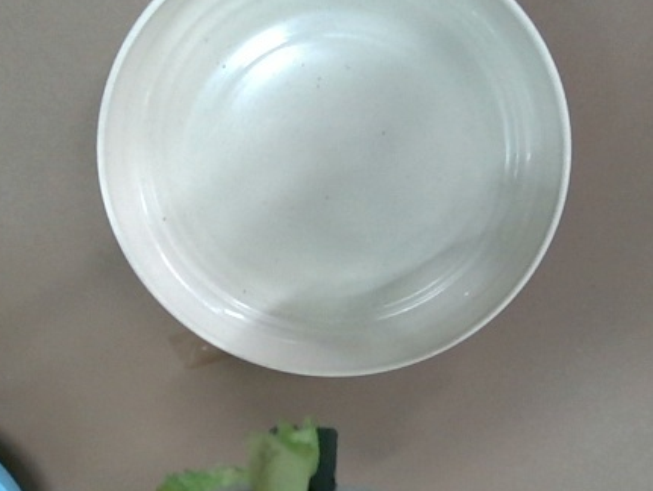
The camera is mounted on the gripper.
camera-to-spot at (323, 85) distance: 25.1 cm
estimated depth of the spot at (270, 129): 25.9 cm
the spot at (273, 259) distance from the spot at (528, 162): 12.6 cm
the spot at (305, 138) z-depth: 26.1 cm
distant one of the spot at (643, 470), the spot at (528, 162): the spot at (643, 470)
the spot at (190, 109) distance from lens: 25.2 cm
